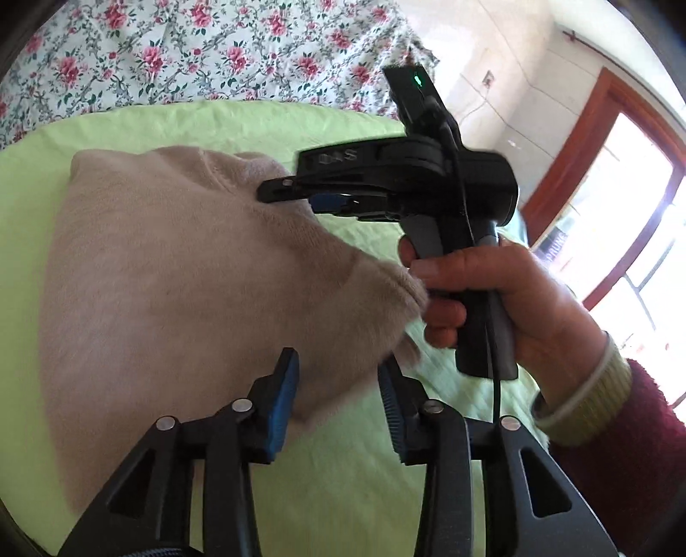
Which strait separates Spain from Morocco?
The Strait of Gibraltar separates Spain from Morocco.
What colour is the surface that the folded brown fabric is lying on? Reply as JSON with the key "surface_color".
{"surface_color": "light green"}
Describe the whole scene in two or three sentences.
A piece of soft, brownish fabric lies on a light green sheet, with floral-patterned cloth behind it. On the right, a hand holds a black gripper device that is pinching the fabric, and another pair of black jaws reaches in from the bottom. A bright window or door with a reddish-brown frame is at the upper right.
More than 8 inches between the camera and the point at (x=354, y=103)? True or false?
True
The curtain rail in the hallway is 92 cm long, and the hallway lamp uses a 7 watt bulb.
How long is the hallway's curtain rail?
92 cm
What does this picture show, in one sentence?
A person uses a black hand-held gripper to handle a soft brown cloth on a light green sheet.
